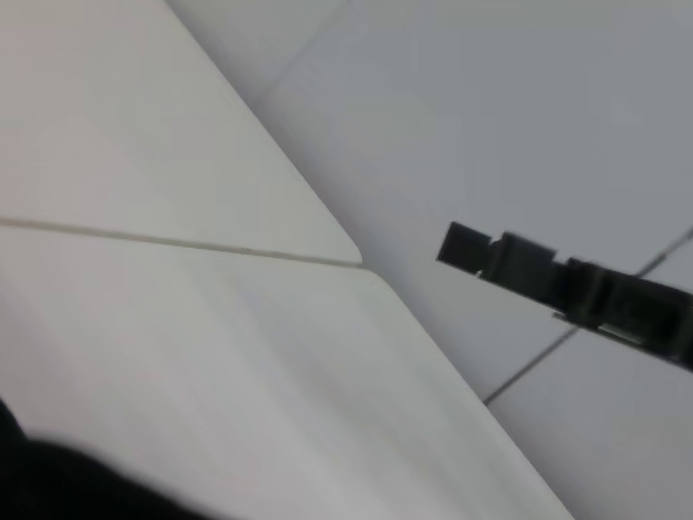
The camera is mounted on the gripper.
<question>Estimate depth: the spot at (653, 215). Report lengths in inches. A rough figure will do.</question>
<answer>28 inches</answer>
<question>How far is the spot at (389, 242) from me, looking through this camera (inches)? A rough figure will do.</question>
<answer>32 inches</answer>
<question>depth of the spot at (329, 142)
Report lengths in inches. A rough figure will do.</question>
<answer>33 inches</answer>
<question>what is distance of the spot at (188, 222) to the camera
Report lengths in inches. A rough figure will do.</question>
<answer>22 inches</answer>
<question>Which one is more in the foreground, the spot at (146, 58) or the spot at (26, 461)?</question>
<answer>the spot at (26, 461)</answer>
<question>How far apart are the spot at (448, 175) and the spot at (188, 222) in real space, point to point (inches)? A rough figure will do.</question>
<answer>12 inches</answer>
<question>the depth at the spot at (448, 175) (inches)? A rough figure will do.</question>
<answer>31 inches</answer>
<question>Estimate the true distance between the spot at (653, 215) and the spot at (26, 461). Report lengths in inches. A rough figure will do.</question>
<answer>23 inches</answer>
